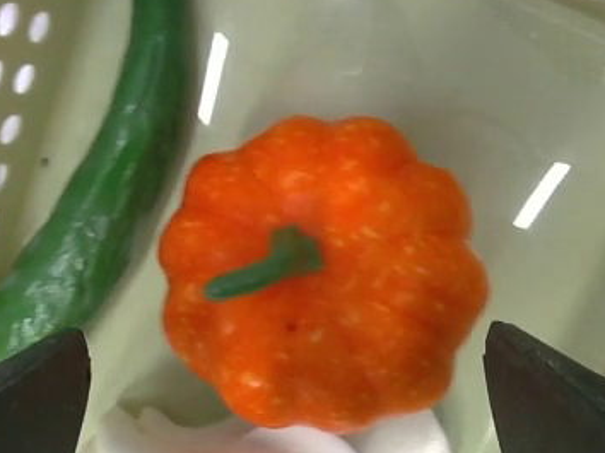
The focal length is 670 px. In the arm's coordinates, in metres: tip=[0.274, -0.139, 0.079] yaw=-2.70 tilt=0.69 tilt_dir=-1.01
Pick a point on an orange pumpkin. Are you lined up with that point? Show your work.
Orange pumpkin: pixel (328, 282)
Where the gripper would land if lowered straight down: (284, 341)
Offset right in the image ≈ 0.010 m
Offset up in the image ≈ 0.012 m
Image right, in the arm's axes = (cos(yaw), sin(yaw)) = (cos(-2.70), sin(-2.70)) = (-0.904, -0.427)
Image up, in the arm's axes = (-sin(yaw), cos(yaw)) = (0.427, -0.904)
Move = offset right × image right + offset up × image up = 0.010 × (-0.904, -0.427) + 0.012 × (0.427, -0.904) = (-0.004, -0.015) m
Target = tip + move = (0.274, -0.139) + (-0.004, -0.015) = (0.270, -0.154) m
Distance to move = √((-0.004)² + (-0.015)²) = 0.016 m
Lined up (within 0.02 m)? 0.016 < 0.02, so yes
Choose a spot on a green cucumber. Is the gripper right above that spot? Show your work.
Green cucumber: pixel (62, 276)
Where the gripper would land if lowered straight down: (284, 341)
Offset right in the image ≈ -0.068 m
Offset up in the image ≈ 0.006 m
Image right, in the arm's axes = (cos(yaw), sin(yaw)) = (cos(-2.70), sin(-2.70)) = (-0.904, -0.427)
Image up, in the arm's axes = (-sin(yaw), cos(yaw)) = (0.427, -0.904)
Move = offset right × image right + offset up × image up = -0.068 × (-0.904, -0.427) + 0.006 × (0.427, -0.904) = (0.064, 0.024) m
Target = tip + move = (0.274, -0.139) + (0.064, 0.024) = (0.338, -0.115) m
Distance to move = √(0.064² + 0.024²) = 0.068 m
Lined up (within 0.02 m)? 0.068 ≥ 0.02, so no
